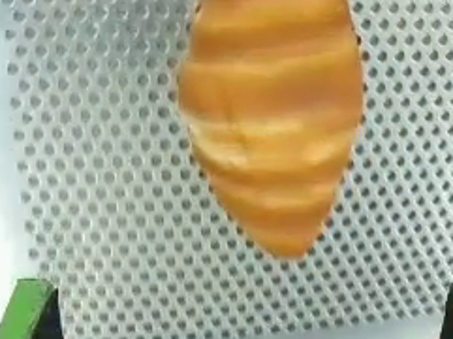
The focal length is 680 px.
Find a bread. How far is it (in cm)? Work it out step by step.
Location: (273, 70)
Endpoints: (191, 47), (361, 95)
Size in the image = √((361 − 191)² + (95 − 47)²) = 177 px
True size ≈ 6.4 cm
Distance from the camera = focal length × true size / size in the image = 680 × 6.4 / 177 = 24.6 cm
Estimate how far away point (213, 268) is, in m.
0.30
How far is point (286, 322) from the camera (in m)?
0.32
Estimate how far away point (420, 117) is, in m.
0.30
